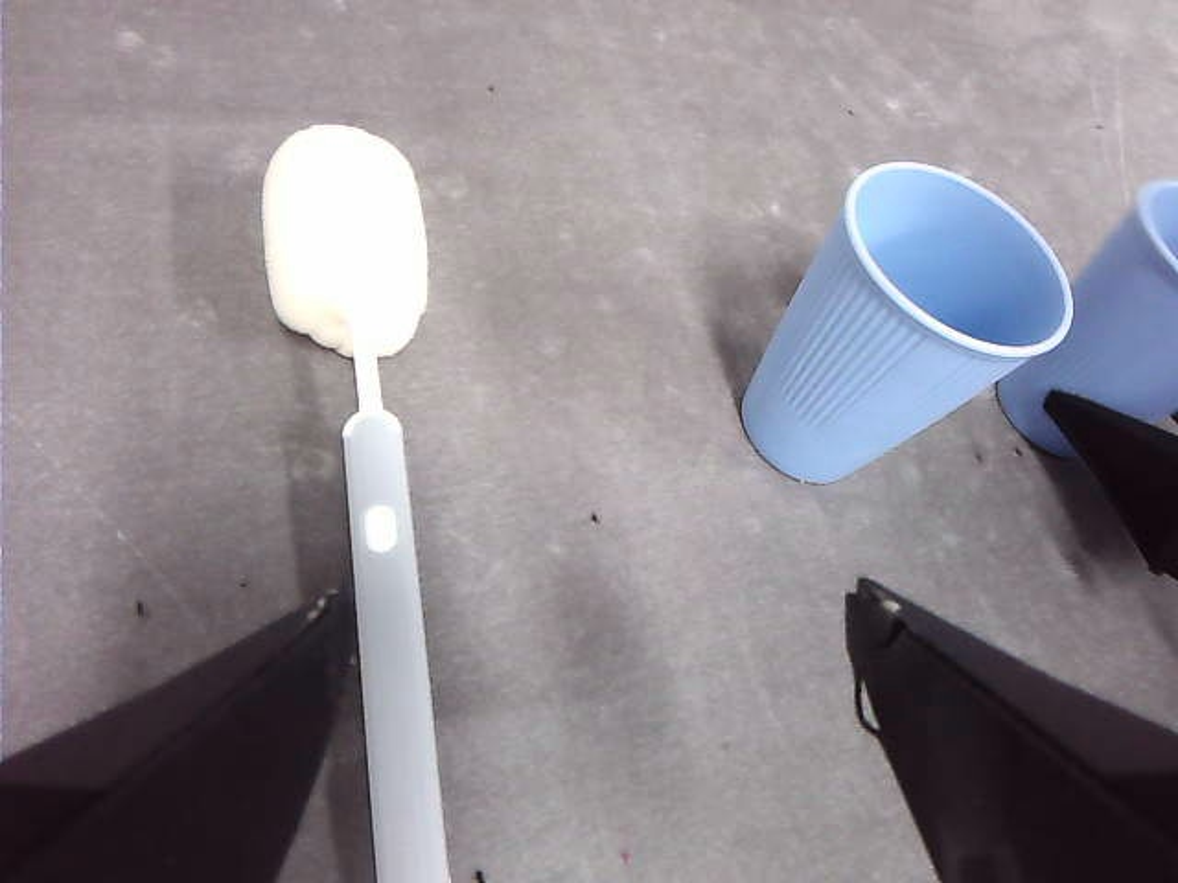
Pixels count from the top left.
the cup seen at (930,293) physical width	6 centimetres.
the cup seen at (930,293) distance from viewpoint	29 centimetres.
